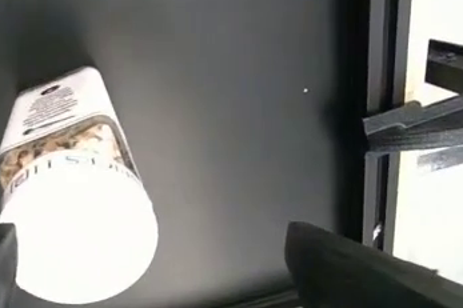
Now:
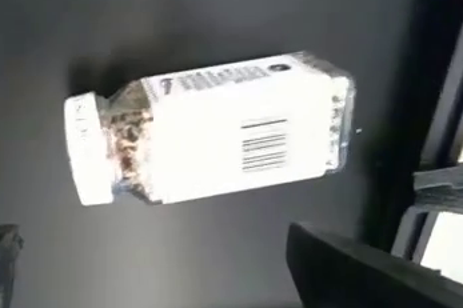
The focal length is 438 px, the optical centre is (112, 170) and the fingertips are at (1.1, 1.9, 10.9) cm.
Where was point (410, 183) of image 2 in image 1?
[362, 129]
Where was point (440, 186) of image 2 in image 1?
[390, 127]
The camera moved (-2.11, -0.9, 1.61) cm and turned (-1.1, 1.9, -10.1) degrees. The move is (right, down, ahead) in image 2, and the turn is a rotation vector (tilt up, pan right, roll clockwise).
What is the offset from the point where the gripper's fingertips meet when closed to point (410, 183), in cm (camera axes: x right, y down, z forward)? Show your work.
Match in image 1: (362, 129)
Lens distortion: small
Without the rotation = (362, 129) rotated by (1.1, -1.9, 10.1) degrees = (347, 164)
Parallax in x = 347 - 410 = -63 px
Pixels from centre = 347 - 112 = 235 px
Depth = (focal length · move right - pixels from centre · move ahead) / parallax = (438 · (-2.11) - 235 · 1.61) / (-63) = (-924.18 - 378.35) / (-63) = -1302.53 / (-63) = 20.7 cm
Right of the camera ≈ 14.3 cm
Down from the camera ≈ 0.6 cm
Offset = (right, down, depth) - fingertips = (14.3, 0.6, 20.7) - (1.1, 1.9, 10.9) = (13.2, -1.3, 9.8) cm
Would the fingertips close on that exact spot? no
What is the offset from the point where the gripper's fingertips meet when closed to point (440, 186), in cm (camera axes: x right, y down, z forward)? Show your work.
Match in image 1: (390, 127)
Lens distortion: small
Without the rotation = (390, 127) rotated by (1.1, -1.9, 10.1) degrees = (374, 167)
Parallax in x = 374 - 440 = -66 px
Pixels from centre = 374 - 112 = 262 px
Depth = (focal length · move right - pixels from centre · move ahead) / parallax = (438 · (-2.11) - 262 · 1.61) / (-66) = (-924.18 - 421.82) / (-66) = -1346 / (-66) = 20.4 cm
Right of the camera ≈ 15.5 cm
Down from the camera ≈ 0.7 cm
Offset = (right, down, depth) - fingertips = (15.5, 0.7, 20.4) - (1.1, 1.9, 10.9) = (14.4, -1.2, 9.5) cm
Would the fingertips close on that exact spot? no
